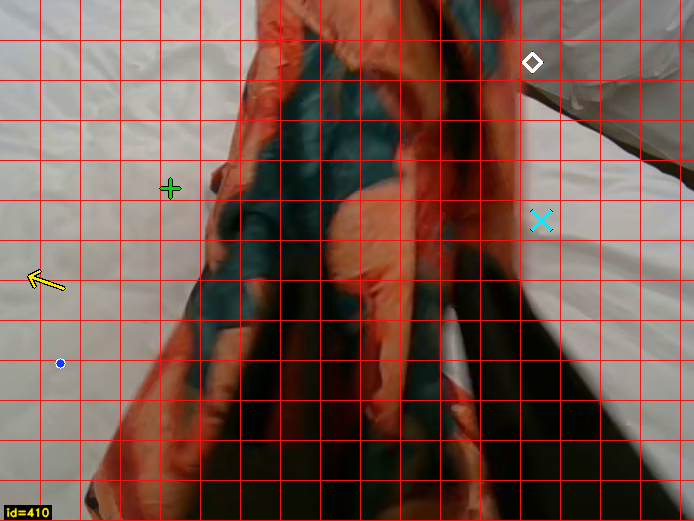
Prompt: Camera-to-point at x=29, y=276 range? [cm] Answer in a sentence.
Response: The camera is separated from the point at x=29, y=276 by 48.3 centimeters.

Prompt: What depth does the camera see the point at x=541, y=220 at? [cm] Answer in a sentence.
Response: In this image, the depth of the point at x=541, y=220 is roughly 53.0 centimeters.

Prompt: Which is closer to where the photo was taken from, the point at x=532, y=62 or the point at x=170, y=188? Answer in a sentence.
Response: Weighing the point at x=532, y=62 against the point at x=170, y=188 for camera distance, the nearer is the point at x=170, y=188.

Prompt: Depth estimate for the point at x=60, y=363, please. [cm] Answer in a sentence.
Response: The point at x=60, y=363 appears at a camera distance of 43.5 centimeters.

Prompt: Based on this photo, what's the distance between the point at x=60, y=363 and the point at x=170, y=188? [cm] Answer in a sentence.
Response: The distance separating the point at x=60, y=363 and the point at x=170, y=188 is roughly 18.8 centimeters.

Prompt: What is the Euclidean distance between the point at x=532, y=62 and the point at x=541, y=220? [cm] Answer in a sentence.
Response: The actual distance between the point at x=532, y=62 and the point at x=541, y=220 is close to 70.1 centimeters.

